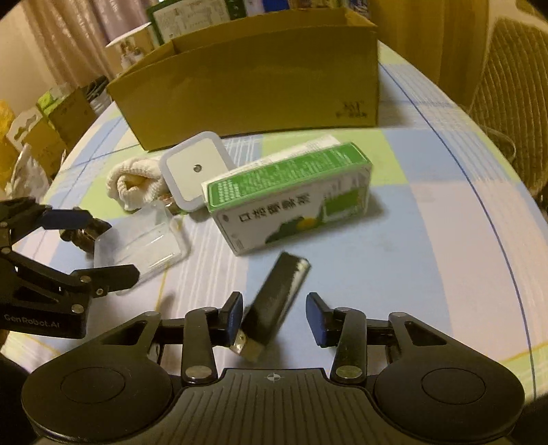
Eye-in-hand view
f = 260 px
What's the span of the green-and-white carton along its longest direction? 4.5 inches
Estimate the distance from the camera to the green-and-white carton. 6.5 inches
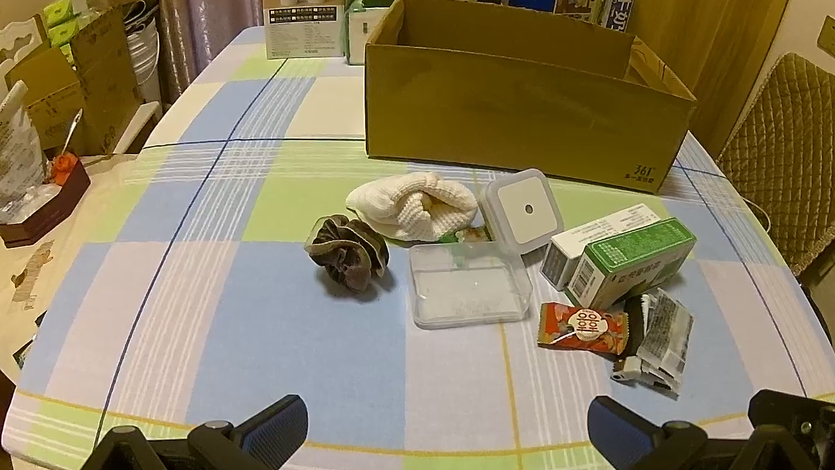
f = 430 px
Estimate the distance from the camera to the cardboard box located at x=481, y=84. 14.1 inches
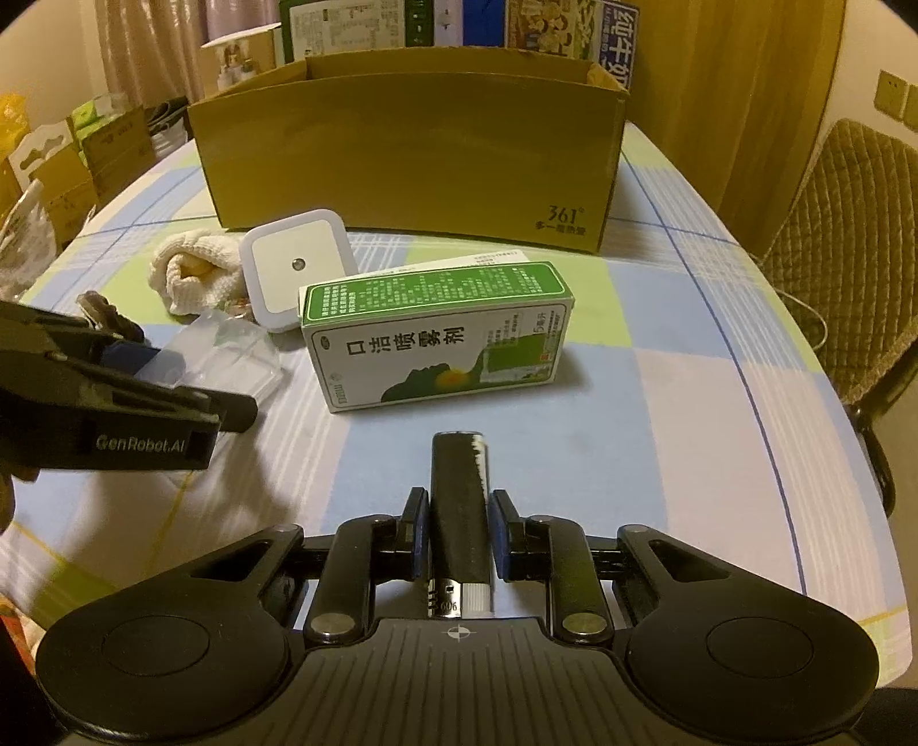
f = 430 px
Estimate the distance from the camera to the cardboard box located at x=486, y=143. 9.7 inches
